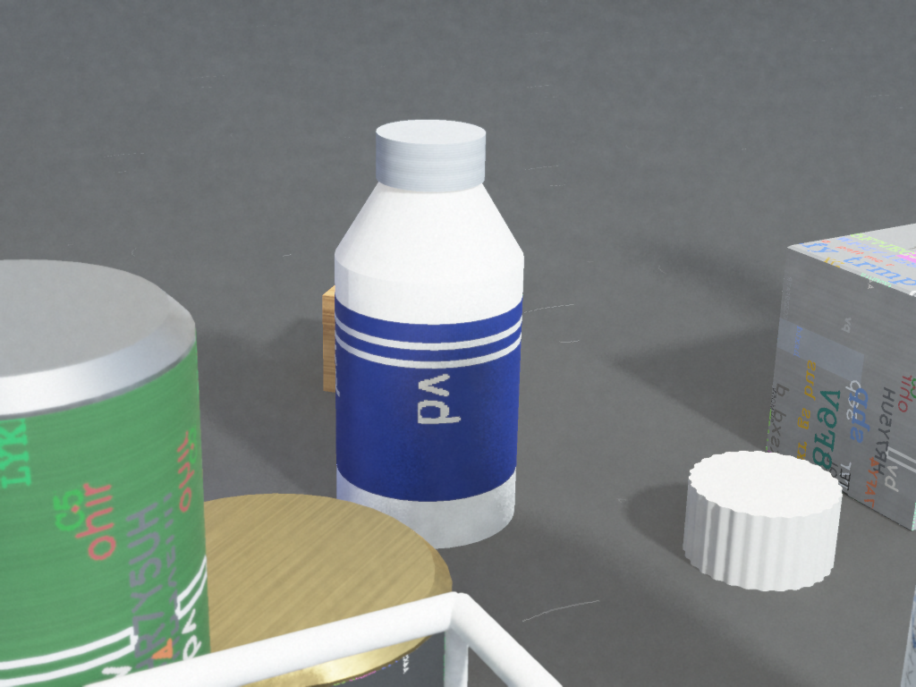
> What distance is the bottle at (429, 340) from the camera at?
About 398mm
> What's the additional depth of point (635, 580) compared with point (248, 589)?
About 77mm
> Given point (183, 99) and the cap at (761, 520), return the one closer to the camera.
The cap at (761, 520)
